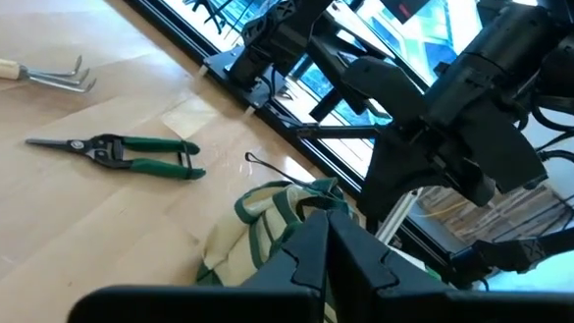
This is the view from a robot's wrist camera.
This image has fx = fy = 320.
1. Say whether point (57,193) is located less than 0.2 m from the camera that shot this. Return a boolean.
false
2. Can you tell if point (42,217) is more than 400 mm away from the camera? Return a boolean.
false
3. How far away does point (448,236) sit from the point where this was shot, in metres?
about 3.403 m
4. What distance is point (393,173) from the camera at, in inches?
about 10.9 in
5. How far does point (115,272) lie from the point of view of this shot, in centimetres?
about 26.1 cm
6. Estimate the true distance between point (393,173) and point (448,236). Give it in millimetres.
about 3639 mm
